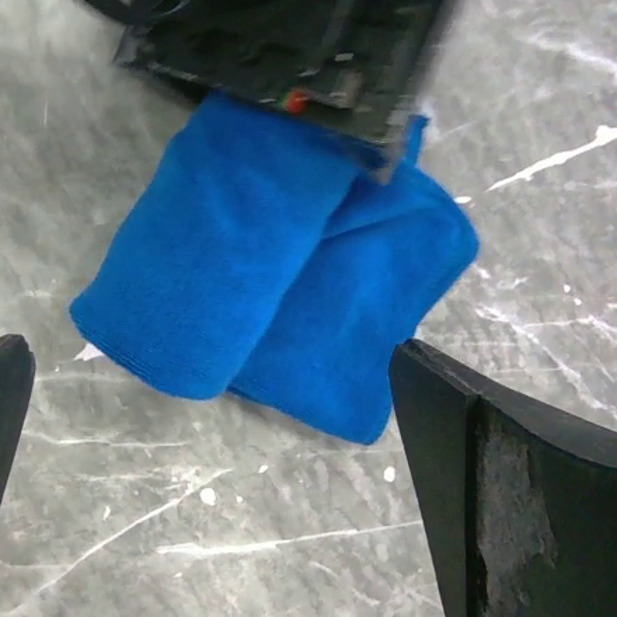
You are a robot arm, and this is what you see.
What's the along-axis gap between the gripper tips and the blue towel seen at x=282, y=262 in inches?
2.3 inches.
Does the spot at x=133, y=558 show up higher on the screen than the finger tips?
No.
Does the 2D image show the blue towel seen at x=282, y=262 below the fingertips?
No.
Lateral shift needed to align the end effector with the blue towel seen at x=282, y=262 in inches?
0.9 inches to the right.
